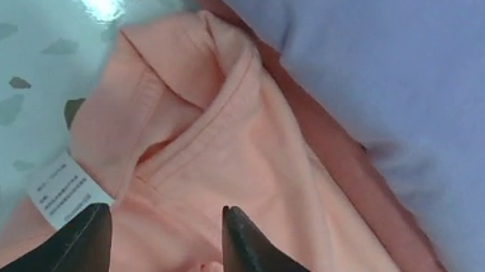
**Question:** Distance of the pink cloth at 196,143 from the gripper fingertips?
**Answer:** 5.5 centimeters

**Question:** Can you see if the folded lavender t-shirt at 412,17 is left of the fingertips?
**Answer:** no

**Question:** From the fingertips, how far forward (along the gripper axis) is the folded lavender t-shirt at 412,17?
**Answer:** 7.7 centimeters

